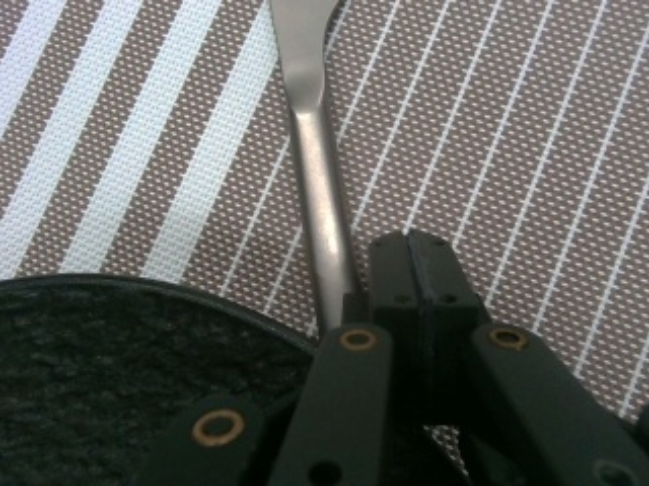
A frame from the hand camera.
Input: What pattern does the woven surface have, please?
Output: Stripes
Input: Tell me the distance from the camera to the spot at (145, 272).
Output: Somewhere near 12.3 cm.
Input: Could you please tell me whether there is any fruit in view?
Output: No, there isn't.
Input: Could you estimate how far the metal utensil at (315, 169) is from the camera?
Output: About 11.3 cm.
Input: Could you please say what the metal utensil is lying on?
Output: A woven placemat or cloth
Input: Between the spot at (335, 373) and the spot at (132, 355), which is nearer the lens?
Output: Going with the spot at (335, 373).
